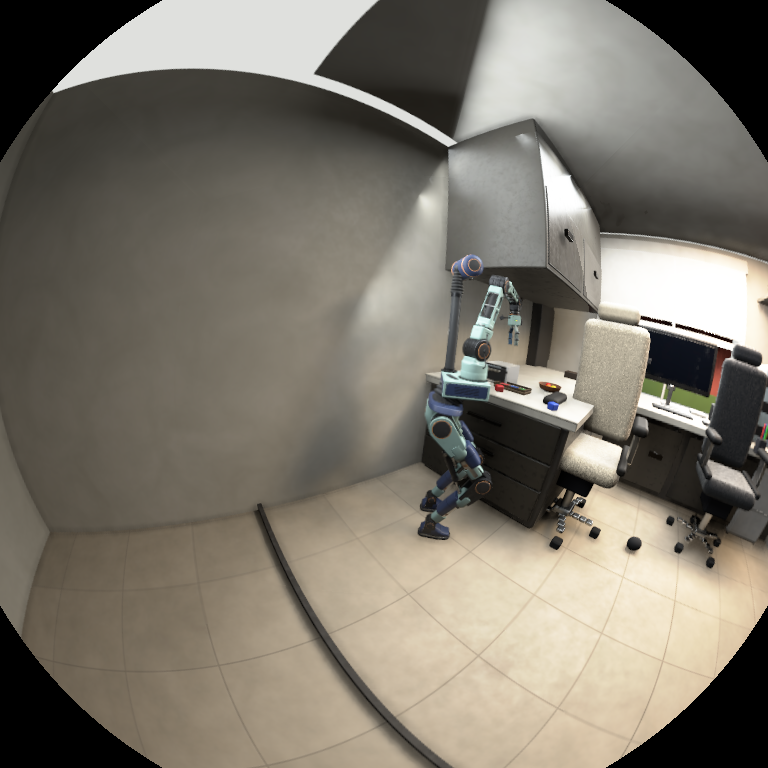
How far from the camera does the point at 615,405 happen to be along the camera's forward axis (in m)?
1.26

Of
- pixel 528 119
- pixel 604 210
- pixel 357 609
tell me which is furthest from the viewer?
pixel 604 210

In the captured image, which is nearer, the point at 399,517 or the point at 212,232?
the point at 212,232

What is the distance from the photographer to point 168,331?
94.1cm

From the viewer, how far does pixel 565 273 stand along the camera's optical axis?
1.36 metres

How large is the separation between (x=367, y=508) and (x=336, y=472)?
32.1 centimetres

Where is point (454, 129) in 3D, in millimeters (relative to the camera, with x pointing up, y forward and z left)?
(1877, 1283, -520)

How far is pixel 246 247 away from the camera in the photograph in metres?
1.06

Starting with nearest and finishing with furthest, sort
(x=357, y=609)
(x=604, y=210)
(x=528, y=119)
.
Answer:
(x=357, y=609), (x=528, y=119), (x=604, y=210)

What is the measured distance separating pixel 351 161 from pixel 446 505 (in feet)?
6.68

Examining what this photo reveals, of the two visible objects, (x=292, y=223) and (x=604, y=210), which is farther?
(x=604, y=210)

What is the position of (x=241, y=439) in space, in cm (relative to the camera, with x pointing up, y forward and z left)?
(-30.0, 128.2, 77.0)

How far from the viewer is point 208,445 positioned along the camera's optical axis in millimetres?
1173

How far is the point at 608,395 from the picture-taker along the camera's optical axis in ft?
4.28

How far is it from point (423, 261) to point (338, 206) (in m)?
0.71

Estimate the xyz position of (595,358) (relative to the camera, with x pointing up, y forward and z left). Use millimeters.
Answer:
(167, 1366, -1388)

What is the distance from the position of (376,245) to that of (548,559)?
83.34 inches

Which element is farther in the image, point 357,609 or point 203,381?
point 203,381

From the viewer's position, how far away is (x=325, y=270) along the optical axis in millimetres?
1337

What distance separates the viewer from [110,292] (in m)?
0.70

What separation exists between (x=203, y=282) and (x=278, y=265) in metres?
0.39

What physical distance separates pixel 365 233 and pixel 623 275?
10.320ft

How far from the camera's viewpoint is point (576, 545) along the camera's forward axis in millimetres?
1137
